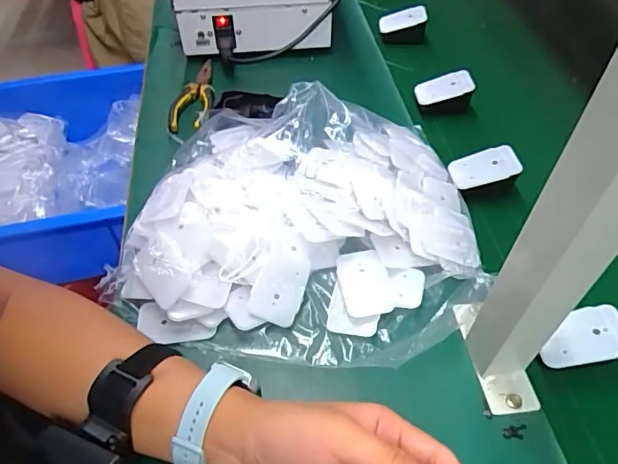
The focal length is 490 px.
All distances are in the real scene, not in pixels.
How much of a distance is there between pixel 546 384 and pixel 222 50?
0.568m

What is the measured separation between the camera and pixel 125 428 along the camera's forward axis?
324mm

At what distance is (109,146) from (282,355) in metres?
0.554

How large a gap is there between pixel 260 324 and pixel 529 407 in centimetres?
22.6

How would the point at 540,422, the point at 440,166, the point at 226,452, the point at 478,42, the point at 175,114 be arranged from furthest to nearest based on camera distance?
the point at 478,42 > the point at 175,114 > the point at 440,166 > the point at 540,422 > the point at 226,452

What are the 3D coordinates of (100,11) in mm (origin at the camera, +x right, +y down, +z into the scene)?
(-595, -627, 1390)

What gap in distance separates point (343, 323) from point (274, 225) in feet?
0.353

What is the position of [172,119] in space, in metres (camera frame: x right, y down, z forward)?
(-0.171, -0.140, 0.611)

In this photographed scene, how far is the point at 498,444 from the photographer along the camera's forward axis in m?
0.368

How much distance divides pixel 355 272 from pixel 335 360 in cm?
8.5

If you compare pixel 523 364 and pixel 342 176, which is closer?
pixel 523 364

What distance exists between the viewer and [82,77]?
0.917 m

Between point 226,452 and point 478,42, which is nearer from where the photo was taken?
point 226,452

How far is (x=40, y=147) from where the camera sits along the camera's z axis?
86.7 centimetres

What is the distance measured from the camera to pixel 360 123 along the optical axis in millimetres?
535

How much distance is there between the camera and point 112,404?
0.324 metres

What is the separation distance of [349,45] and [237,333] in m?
0.479

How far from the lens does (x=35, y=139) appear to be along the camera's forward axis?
2.867 ft

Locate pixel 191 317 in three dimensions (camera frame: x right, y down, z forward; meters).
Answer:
(-0.103, 0.075, 0.424)

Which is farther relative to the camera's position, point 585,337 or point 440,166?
point 440,166

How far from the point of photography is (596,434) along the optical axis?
0.381 metres

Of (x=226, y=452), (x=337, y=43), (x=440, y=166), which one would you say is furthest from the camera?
(x=337, y=43)

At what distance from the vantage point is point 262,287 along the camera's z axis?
428mm
